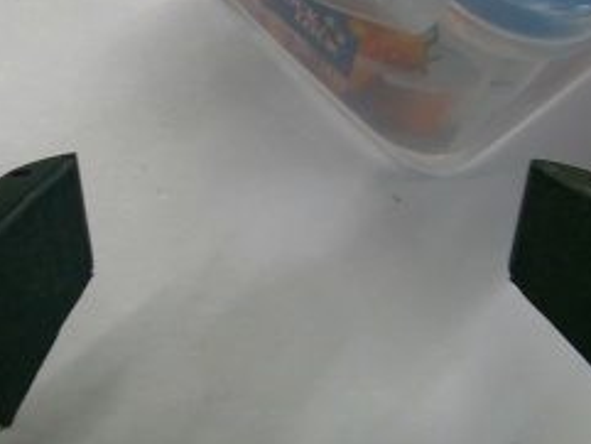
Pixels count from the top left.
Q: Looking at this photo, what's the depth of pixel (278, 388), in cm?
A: Close to 12.3 cm.
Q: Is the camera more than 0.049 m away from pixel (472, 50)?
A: Yes
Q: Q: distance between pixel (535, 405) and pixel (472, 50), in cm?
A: Somewhere around 8.2 cm.
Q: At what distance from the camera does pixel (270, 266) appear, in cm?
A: About 13.5 cm from the camera.
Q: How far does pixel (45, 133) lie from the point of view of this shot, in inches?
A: Roughly 5.7 in.
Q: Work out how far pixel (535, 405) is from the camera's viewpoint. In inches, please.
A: 5.0 in.
